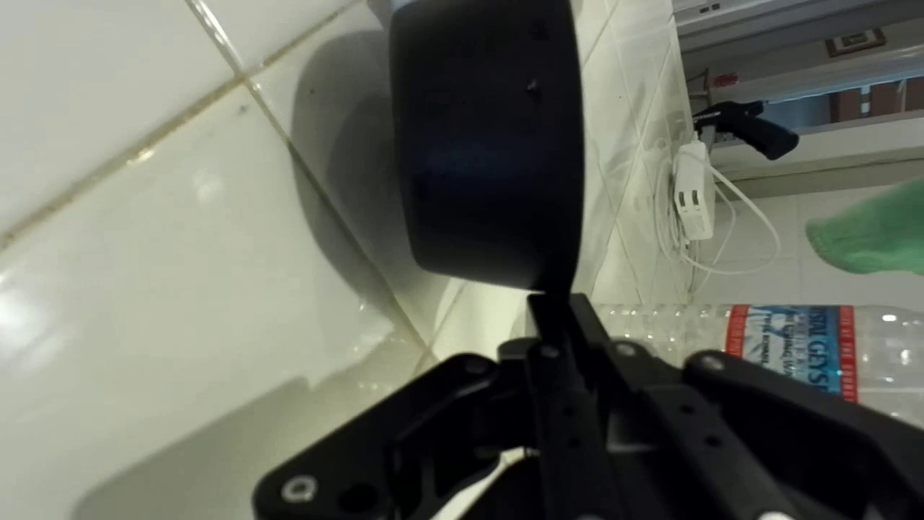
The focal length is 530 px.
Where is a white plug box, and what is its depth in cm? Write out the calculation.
Position in the image: (694, 183)
Opposite edges: (693, 240), (696, 141)
Apparent size = sqrt((696 - 693)**2 + (240 - 141)**2) = 99 px
Real size ~ 11.3 cm
Distance = focal length * real size / apparent size = 530 * 11.3 / 99 = 60.5 cm
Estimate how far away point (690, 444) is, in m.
0.088
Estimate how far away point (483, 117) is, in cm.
11.8
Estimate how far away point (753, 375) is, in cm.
11.6
